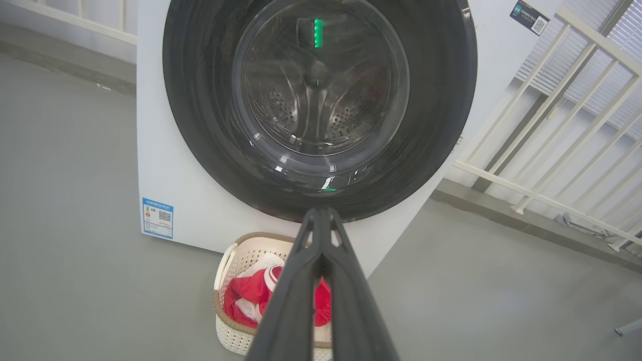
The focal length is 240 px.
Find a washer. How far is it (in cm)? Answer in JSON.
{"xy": [306, 101], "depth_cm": 45.4}
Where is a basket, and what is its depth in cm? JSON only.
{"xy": [257, 243], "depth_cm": 54.5}
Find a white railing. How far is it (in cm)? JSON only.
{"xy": [555, 137], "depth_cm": 126.9}
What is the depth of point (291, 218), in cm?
49.7
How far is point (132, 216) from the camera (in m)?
0.622
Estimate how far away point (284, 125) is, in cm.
47.8
